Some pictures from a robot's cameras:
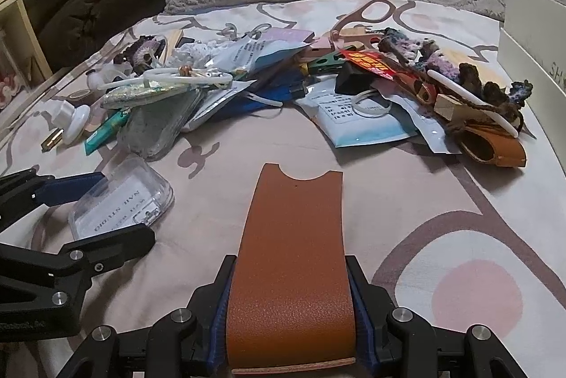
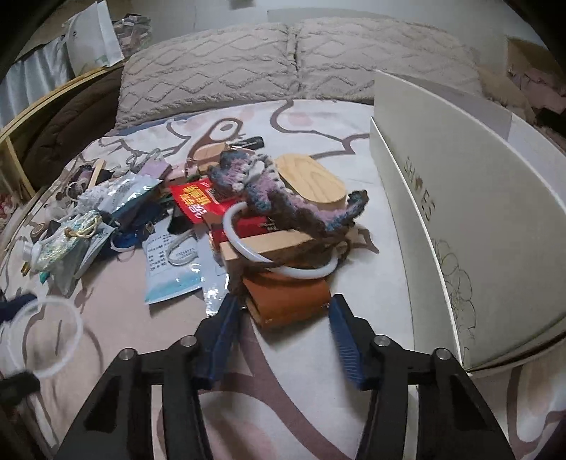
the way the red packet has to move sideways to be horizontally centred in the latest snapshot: right.
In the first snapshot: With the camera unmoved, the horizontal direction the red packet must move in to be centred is left.
